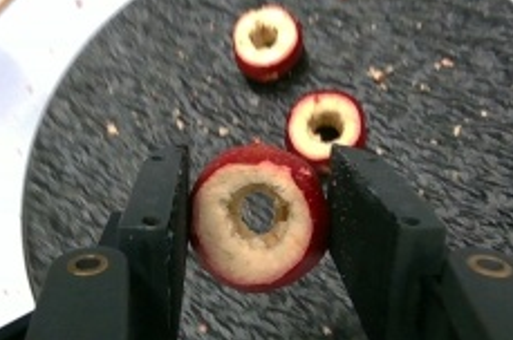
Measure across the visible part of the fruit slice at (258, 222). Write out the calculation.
True size ≈ 2.8 cm
Edge pixels: (258, 144), (258, 291)
Size in pixels = 291 − 144 = 147 px
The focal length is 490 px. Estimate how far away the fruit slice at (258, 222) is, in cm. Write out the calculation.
Depth = focal length × true size ÷ size in pixels = 490 × 2.8 ÷ 147 = 9.3 cm
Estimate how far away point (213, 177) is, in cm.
9.6
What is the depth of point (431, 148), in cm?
17.5
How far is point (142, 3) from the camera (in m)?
0.227
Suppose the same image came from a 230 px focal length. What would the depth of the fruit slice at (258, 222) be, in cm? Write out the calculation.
Depth = focal length × true size ÷ size in pixels = 230 × 2.8 ÷ 147 = 4.4 cm
